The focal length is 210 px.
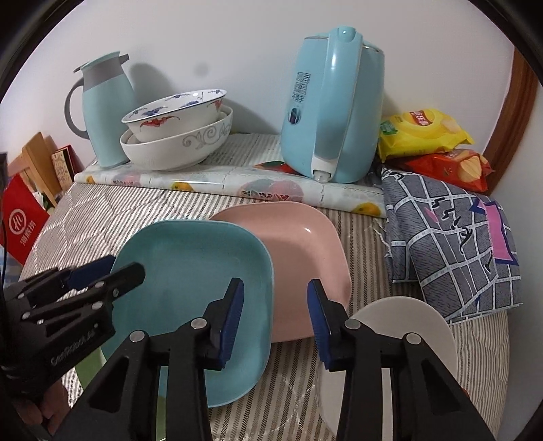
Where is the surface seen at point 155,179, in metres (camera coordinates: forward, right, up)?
(0.265, -0.178, 0.075)

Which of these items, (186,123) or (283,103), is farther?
(283,103)

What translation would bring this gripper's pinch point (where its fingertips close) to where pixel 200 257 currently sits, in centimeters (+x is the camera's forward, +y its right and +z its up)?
(3.9, -6.5, 1.4)

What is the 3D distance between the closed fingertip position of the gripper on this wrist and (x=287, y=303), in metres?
0.07

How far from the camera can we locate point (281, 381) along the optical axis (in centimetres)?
14.5

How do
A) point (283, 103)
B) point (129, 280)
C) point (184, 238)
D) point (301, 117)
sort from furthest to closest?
point (283, 103), point (301, 117), point (184, 238), point (129, 280)

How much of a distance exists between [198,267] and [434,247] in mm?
215

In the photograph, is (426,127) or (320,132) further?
(426,127)

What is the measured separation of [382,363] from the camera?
0.06 meters

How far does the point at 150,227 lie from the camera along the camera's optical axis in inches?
6.42

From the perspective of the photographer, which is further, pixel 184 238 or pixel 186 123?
pixel 186 123

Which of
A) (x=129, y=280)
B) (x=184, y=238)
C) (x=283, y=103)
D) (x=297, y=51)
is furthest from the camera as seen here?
(x=283, y=103)

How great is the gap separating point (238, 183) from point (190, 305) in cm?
15.6

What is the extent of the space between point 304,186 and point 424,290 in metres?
0.17

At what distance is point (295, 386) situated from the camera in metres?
0.14

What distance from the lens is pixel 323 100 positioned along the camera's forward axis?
0.15 metres

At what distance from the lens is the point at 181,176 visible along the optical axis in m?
0.26

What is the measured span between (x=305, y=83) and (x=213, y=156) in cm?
19.5

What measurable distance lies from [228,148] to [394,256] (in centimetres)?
31.0

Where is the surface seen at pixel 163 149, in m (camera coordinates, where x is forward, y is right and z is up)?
(0.226, -0.145, 0.105)

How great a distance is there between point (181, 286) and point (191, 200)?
143 millimetres

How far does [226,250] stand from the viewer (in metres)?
0.17

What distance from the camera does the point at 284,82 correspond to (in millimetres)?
305

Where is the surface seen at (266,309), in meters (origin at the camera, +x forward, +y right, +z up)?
(0.132, -0.006, -0.052)

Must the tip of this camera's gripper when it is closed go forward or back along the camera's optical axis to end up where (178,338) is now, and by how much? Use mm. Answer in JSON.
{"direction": "back", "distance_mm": 63}

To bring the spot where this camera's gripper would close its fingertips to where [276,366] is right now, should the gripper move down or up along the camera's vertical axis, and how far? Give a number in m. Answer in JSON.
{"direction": "down", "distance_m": 0.081}

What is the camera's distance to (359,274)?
0.680 feet
